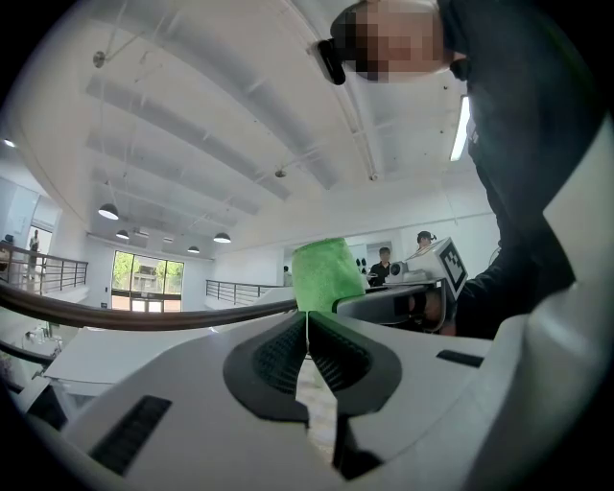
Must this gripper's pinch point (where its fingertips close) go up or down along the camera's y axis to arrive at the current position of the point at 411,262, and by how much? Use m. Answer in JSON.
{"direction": "up", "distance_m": 0.027}

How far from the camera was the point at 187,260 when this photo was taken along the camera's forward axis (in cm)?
522.4

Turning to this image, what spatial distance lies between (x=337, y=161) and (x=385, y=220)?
166.5 centimetres

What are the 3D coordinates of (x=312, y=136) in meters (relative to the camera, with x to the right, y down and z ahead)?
(0.110, -1.995, 2.357)

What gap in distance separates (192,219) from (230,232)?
1.57 meters

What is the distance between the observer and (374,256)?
4528mm

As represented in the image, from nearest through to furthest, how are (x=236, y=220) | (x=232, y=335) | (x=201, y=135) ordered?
(x=232, y=335), (x=201, y=135), (x=236, y=220)

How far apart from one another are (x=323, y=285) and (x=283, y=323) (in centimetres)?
6.7

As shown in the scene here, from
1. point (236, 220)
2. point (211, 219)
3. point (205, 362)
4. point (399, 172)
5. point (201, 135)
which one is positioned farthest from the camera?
point (236, 220)

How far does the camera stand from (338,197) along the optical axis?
359.9cm

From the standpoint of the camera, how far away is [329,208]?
12.031 feet

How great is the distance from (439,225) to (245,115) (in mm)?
4256

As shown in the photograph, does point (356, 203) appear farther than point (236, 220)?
No

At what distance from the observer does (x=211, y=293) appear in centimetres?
571.2

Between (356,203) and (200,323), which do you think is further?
(356,203)

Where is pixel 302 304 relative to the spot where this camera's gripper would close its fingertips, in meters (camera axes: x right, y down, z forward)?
(-0.012, 0.015, 0.045)

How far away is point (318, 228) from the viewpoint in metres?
3.72

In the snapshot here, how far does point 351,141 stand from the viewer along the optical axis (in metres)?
2.34

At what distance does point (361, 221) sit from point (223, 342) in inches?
136.40

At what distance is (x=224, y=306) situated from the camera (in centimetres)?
527.7

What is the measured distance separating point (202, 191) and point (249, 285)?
341.2cm

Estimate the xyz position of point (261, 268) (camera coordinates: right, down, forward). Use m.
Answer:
(-1.543, 0.889, 4.822)

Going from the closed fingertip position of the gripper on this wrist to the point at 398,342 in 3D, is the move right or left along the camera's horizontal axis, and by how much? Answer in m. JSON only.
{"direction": "right", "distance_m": 0.038}

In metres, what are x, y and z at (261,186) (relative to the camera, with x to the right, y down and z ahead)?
(-1.219, -1.541, 3.701)

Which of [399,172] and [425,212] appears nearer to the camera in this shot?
[425,212]

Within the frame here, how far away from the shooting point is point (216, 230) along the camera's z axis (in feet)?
17.72

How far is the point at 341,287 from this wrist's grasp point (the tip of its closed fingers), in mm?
43
